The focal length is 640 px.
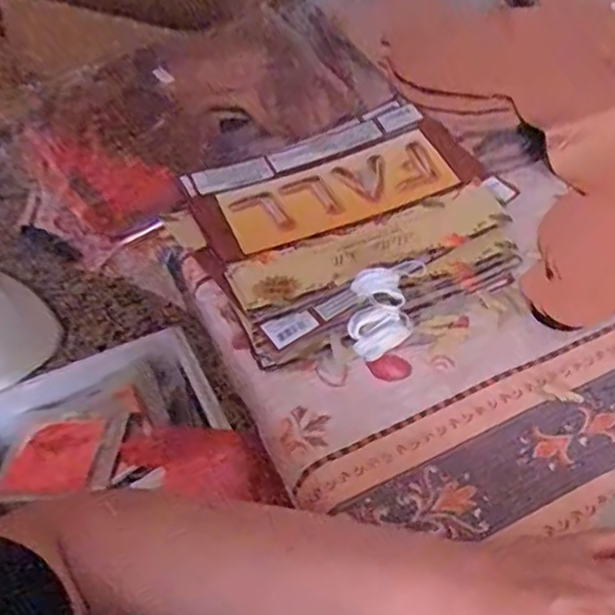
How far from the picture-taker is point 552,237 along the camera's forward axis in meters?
0.48

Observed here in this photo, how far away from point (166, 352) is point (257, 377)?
2.035 feet

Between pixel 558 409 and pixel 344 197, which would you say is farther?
pixel 344 197

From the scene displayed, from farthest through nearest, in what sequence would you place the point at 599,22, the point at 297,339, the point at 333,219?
the point at 599,22 > the point at 333,219 > the point at 297,339

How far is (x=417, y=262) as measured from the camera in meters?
0.45

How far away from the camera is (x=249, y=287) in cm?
44.5

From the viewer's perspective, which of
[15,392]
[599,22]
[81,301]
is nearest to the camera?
[599,22]

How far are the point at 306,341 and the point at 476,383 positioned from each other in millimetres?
117

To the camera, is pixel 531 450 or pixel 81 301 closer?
pixel 531 450

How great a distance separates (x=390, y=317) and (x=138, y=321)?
44.81 inches

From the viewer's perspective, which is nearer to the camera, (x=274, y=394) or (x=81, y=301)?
(x=274, y=394)

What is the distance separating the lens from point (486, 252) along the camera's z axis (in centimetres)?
45.4

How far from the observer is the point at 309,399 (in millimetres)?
421

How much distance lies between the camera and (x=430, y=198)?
1.562 feet

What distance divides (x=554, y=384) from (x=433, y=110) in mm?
282

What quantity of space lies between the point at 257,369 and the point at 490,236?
7.42 inches

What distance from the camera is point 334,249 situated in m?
0.46

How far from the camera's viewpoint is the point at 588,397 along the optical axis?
38.6 centimetres

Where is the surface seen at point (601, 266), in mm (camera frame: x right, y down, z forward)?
(219, -32, 455)

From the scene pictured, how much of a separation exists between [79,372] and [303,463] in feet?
2.36

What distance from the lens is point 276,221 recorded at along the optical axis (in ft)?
1.59

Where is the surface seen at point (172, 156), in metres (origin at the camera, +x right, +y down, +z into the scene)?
(-0.130, -0.148, 0.747)

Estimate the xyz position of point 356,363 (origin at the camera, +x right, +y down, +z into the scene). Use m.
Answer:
(0.034, 0.038, 0.431)
